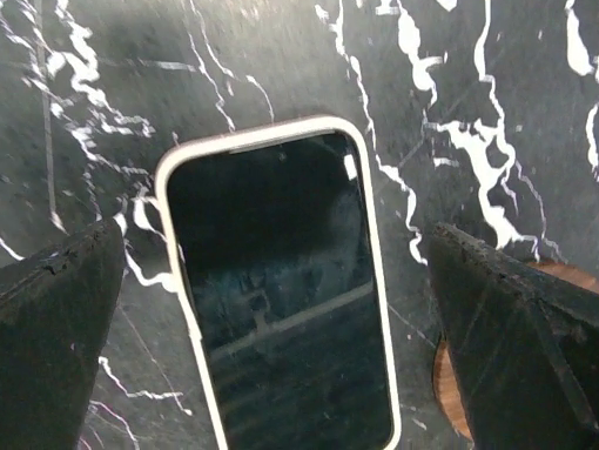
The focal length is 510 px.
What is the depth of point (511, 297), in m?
0.096
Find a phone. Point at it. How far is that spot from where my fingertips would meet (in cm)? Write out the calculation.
Where the fingertips would meet: at (273, 233), depth ≈ 14.9 cm
Phone: at (264, 200), depth ≈ 18.0 cm
Forward = object depth − fingertip depth = 18.0 − 14.9 = 3.1 cm
Right of the fingertips ≈ -0.4 cm
Down from the fingertips ≈ -0.8 cm
Straight-line distance = √(forward² + right² + down²) = √(3.1² + (-0.4)² + (-0.8)²) = 3.2 cm
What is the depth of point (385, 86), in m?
0.192
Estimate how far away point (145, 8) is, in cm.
16.7
